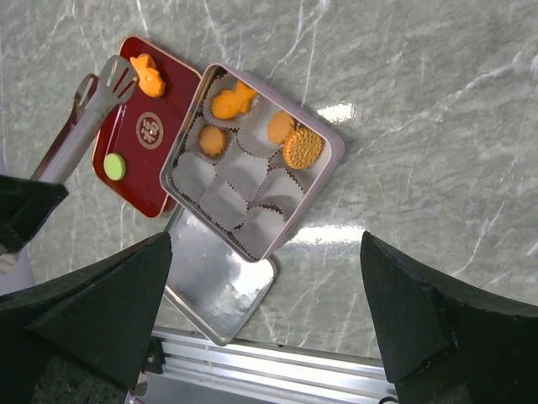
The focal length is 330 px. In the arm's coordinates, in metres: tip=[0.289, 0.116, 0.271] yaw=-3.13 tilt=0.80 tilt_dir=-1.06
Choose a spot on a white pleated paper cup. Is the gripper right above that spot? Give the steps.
White pleated paper cup: pixel (223, 204)
Going straight down, the gripper lands at: (374, 177)
Gap right in the image ~ -0.189 m
Gap up in the image ~ -0.042 m
Image right, in the arm's axes = (cos(yaw), sin(yaw)) = (cos(-3.13), sin(-3.13)) = (-1.000, -0.012)
Image up, in the arm's axes = (-sin(yaw), cos(yaw)) = (0.012, -1.000)
Move = gap right * image right + gap up * image up = -0.189 * (-1.000, -0.012) + (-0.042) * (0.012, -1.000) = (0.188, 0.044) m
Target = tip + move = (0.289, 0.116) + (0.188, 0.044) = (0.477, 0.160) m
Length of the move = sqrt(0.188**2 + 0.044**2) = 0.193 m
Lined up (within 0.02 m)? 0.193 >= 0.02, so no
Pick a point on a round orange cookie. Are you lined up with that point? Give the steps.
Round orange cookie: pixel (303, 146)
Going straight down, the gripper lands at: (374, 177)
Gap right in the image ~ -0.073 m
Gap up in the image ~ 0.036 m
Image right, in the arm's axes = (cos(yaw), sin(yaw)) = (cos(-3.13), sin(-3.13)) = (-1.000, -0.012)
Image up, in the arm's axes = (-sin(yaw), cos(yaw)) = (0.012, -1.000)
Move = gap right * image right + gap up * image up = -0.073 * (-1.000, -0.012) + 0.036 * (0.012, -1.000) = (0.073, -0.035) m
Target = tip + move = (0.289, 0.116) + (0.073, -0.035) = (0.362, 0.081) m
Length of the move = sqrt(0.073**2 + (-0.035)**2) = 0.081 m
Lined up (within 0.02 m)? 0.081 >= 0.02, so no
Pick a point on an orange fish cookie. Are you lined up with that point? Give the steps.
Orange fish cookie: pixel (232, 103)
Going straight down, the gripper lands at: (374, 177)
Gap right in the image ~ -0.173 m
Gap up in the image ~ 0.088 m
Image right, in the arm's axes = (cos(yaw), sin(yaw)) = (cos(-3.13), sin(-3.13)) = (-1.000, -0.012)
Image up, in the arm's axes = (-sin(yaw), cos(yaw)) = (0.012, -1.000)
Move = gap right * image right + gap up * image up = -0.173 * (-1.000, -0.012) + 0.088 * (0.012, -1.000) = (0.174, -0.086) m
Target = tip + move = (0.289, 0.116) + (0.174, -0.086) = (0.463, 0.030) m
Length of the move = sqrt(0.174**2 + (-0.086)**2) = 0.194 m
Lined up (within 0.02 m)? 0.194 >= 0.02, so no
